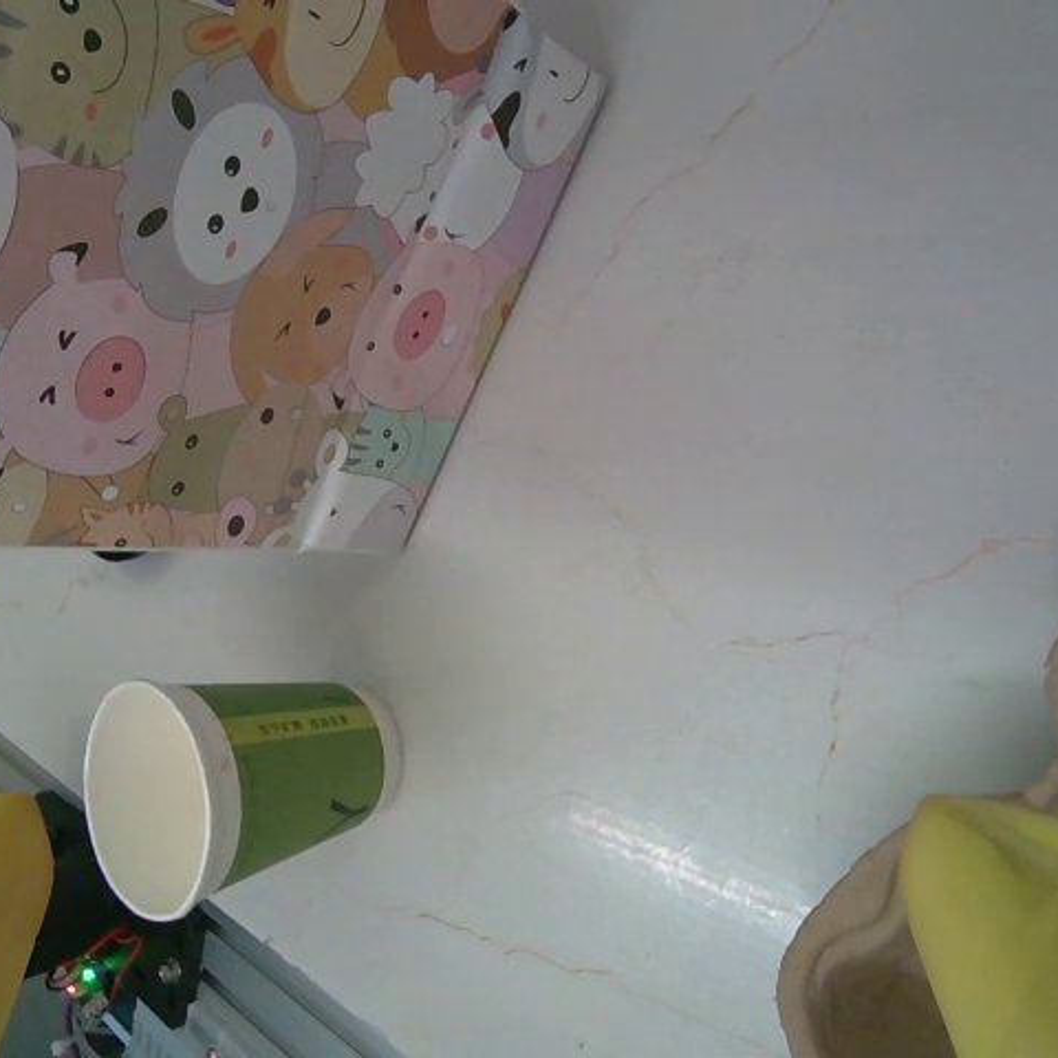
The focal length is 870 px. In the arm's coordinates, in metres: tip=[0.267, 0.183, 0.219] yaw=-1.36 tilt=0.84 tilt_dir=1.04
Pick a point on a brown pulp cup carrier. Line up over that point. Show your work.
Brown pulp cup carrier: at (851, 992)
Going straight down, the gripper lands at: (919, 680)
Gap right in the picture ≈ -0.012 m
Gap up in the picture ≈ -0.082 m
Picture right, in the arm's axes = (cos(yaw), sin(yaw)) = (cos(-1.36), sin(-1.36)) = (0.209, -0.978)
Picture up, in the arm's axes = (-sin(yaw), cos(yaw)) = (0.978, 0.209)
Move = gap right · picture right + gap up · picture up = -0.012 · (0.209, -0.978) + (-0.082) · (0.978, 0.209) = (-0.083, -0.005) m
New position = tip + move = (0.267, 0.183) + (-0.083, -0.005) = (0.184, 0.178) m
Distance to move = √((-0.083)² + (-0.005)²) = 0.083 m
Lined up before the move (within 0.02 m)? 0.083 ≥ 0.02, so no
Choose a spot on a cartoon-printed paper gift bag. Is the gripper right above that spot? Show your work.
Cartoon-printed paper gift bag: at (131, 274)
Going straight down, the gripper lands at: (919, 680)
Gap right in the picture ≈ -0.157 m
Gap up in the picture ≈ 0.111 m
Picture right, in the arm's axes = (cos(yaw), sin(yaw)) = (cos(-1.36), sin(-1.36)) = (0.209, -0.978)
Picture up, in the arm's axes = (-sin(yaw), cos(yaw)) = (0.978, 0.209)
Move = gap right · picture right + gap up · picture up = -0.157 · (0.209, -0.978) + 0.111 · (0.978, 0.209) = (0.076, 0.177) m
New position = tip + move = (0.267, 0.183) + (0.076, 0.177) = (0.343, 0.360) m
Distance to move = √(0.076² + 0.177²) = 0.193 m
Lined up (within 0.02 m)? 0.193 ≥ 0.02, so no
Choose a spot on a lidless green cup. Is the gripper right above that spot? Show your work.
Lidless green cup: at (214, 783)
Going straight down, the gripper lands at: (919, 680)
Gap right in the picture ≈ -0.199 m
Gap up in the picture ≈ -0.041 m
Picture right, in the arm's axes = (cos(yaw), sin(yaw)) = (cos(-1.36), sin(-1.36)) = (0.209, -0.978)
Picture up, in the arm's axes = (-sin(yaw), cos(yaw)) = (0.978, 0.209)
Move = gap right · picture right + gap up · picture up = -0.199 · (0.209, -0.978) + (-0.041) · (0.978, 0.209) = (-0.082, 0.186) m
New position = tip + move = (0.267, 0.183) + (-0.082, 0.186) = (0.185, 0.369) m
Distance to move = √((-0.082)² + 0.186²) = 0.203 m
Lined up (within 0.02 m)? 0.203 ≥ 0.02, so no
